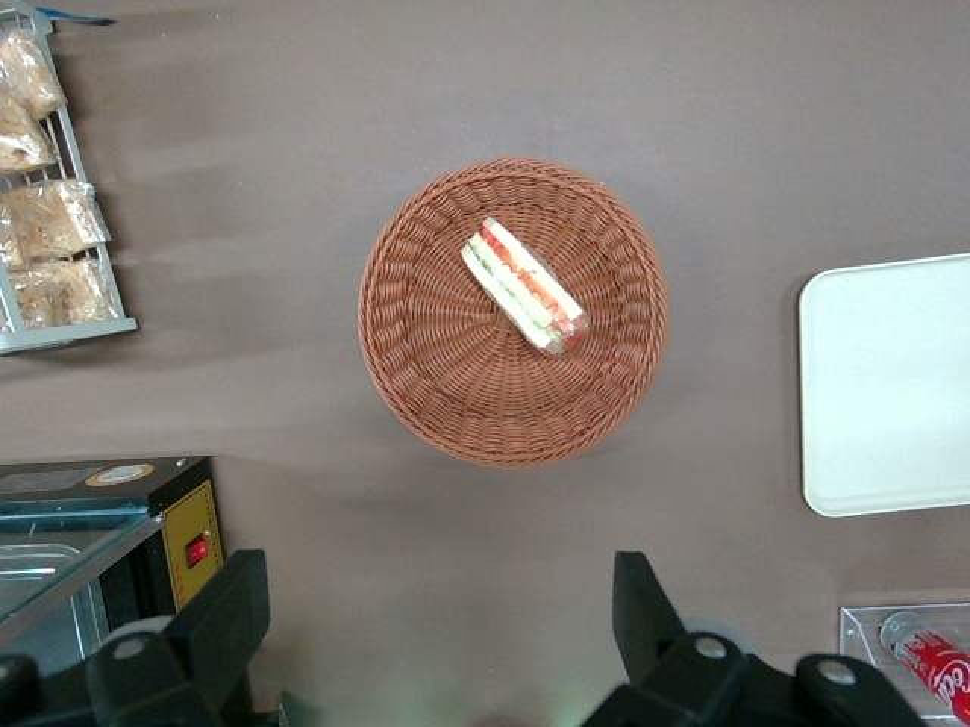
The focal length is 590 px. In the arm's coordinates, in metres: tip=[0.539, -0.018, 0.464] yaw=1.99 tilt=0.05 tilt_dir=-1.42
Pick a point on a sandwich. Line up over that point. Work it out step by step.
Sandwich: at (523, 282)
Where the gripper would land: (497, 356)
Gap right in the image ≈ 0.026 m
Gap up in the image ≈ 0.075 m
Image right, in the arm's axes = (cos(yaw), sin(yaw)) = (cos(1.99), sin(1.99)) = (-0.407, 0.913)
Image up, in the arm's axes = (-sin(yaw), cos(yaw)) = (-0.913, -0.407)
Move = gap right × image right + gap up × image up = 0.026 × (-0.407, 0.913) + 0.075 × (-0.913, -0.407) = (-0.079, -0.007) m
New position = tip + move = (0.539, -0.018) + (-0.079, -0.007) = (0.460, -0.025) m
Length of the move = √((-0.079)² + (-0.007)²) = 0.079 m
Lined up before moving (within 0.02 m)? 0.079 ≥ 0.02, so no
